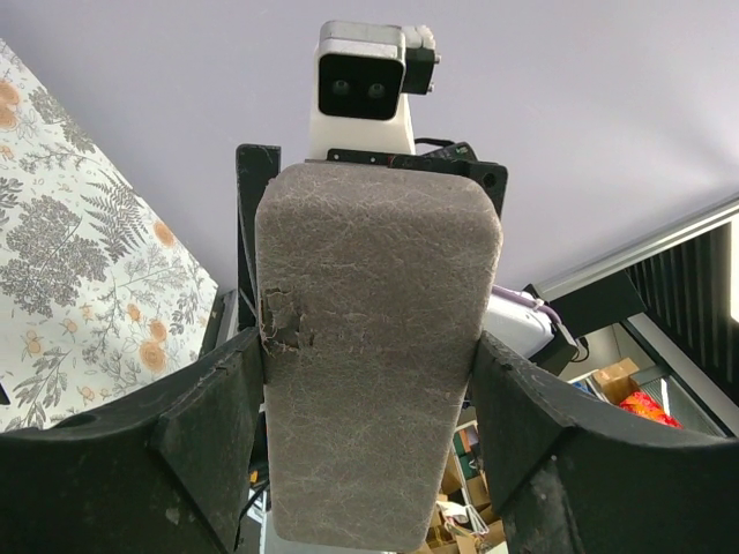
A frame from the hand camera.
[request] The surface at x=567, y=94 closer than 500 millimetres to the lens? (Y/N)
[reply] N
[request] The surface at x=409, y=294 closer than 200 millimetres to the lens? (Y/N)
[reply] Y
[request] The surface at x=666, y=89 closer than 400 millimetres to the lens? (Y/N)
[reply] N
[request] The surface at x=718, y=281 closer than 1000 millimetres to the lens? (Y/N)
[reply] N
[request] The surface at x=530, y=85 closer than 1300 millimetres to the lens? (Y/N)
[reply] Y
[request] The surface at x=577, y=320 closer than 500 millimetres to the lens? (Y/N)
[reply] N
